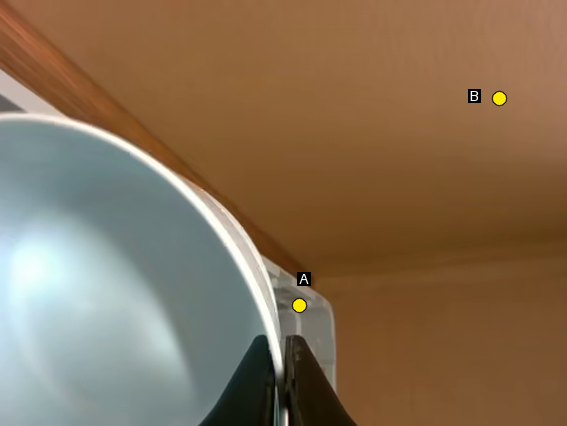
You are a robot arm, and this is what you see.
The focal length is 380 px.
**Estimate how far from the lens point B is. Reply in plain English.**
Looks like 30.5cm.

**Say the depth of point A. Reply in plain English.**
That's 44.7cm.

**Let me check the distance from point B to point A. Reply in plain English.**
Around 28.9cm.

